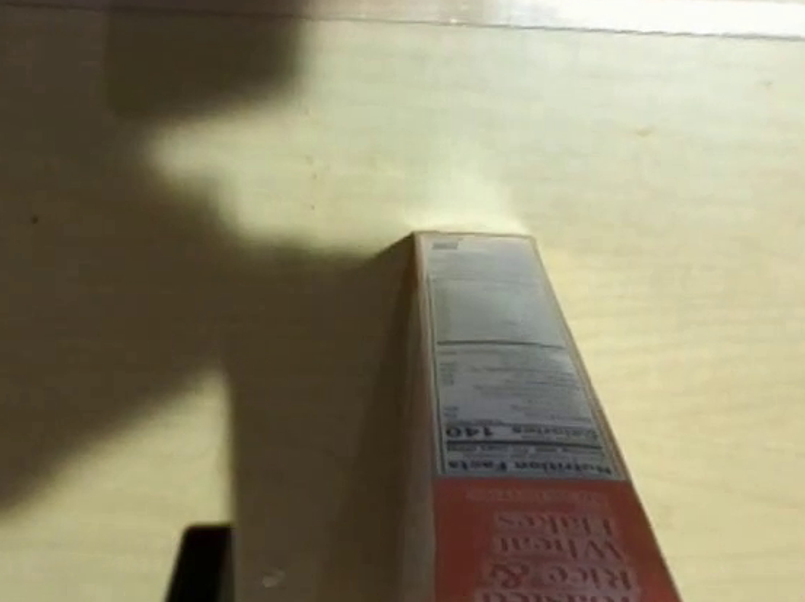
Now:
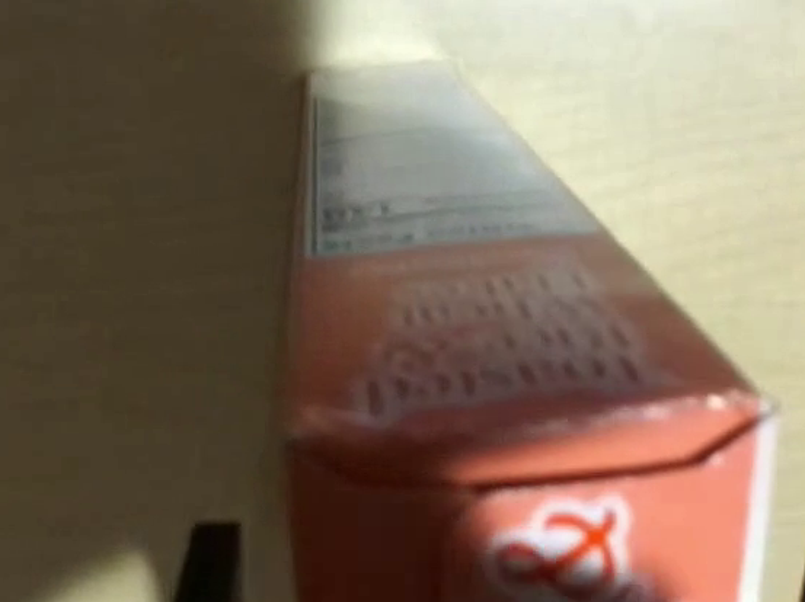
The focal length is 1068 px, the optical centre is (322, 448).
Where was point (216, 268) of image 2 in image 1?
[322, 369]
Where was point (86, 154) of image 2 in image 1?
[233, 272]
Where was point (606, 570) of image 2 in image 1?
out of view
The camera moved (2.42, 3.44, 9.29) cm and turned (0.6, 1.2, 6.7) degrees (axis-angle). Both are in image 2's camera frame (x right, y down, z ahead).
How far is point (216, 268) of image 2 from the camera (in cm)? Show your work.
In image 1: (322, 369)
Lens distortion: small
Corrected for the turn = (322, 369) rotated by (-0.6, -1.2, -6.7) degrees = (291, 382)
Shift in y = 382 − 268 = 114 px
Pixels from centre = 382 − 448 = -66 px
Depth = (focal length × move down − pixels from centre × move ahead) ÷ shift = (1068 × 3.44 − (-66) × 9.29) ÷ 114 = (3673.92 − (-613.14)) ÷ 114 = 4287.06 ÷ 114 = 37.6 cm
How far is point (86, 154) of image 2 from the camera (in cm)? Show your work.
In image 1: (233, 272)
Lens distortion: small
Corrected for the turn = (233, 272) rotated by (-0.6, -1.2, -6.7) degrees = (191, 296)
Shift in y = 296 − 154 = 142 px
Pixels from centre = 296 − 448 = -152 px
Depth = (focal length × move down − pixels from centre × move ahead) ÷ shift = (1068 × 3.44 − (-152) × 9.29) ÷ 142 = (3673.92 − (-1412.08)) ÷ 142 = 5086 ÷ 142 = 35.8 cm
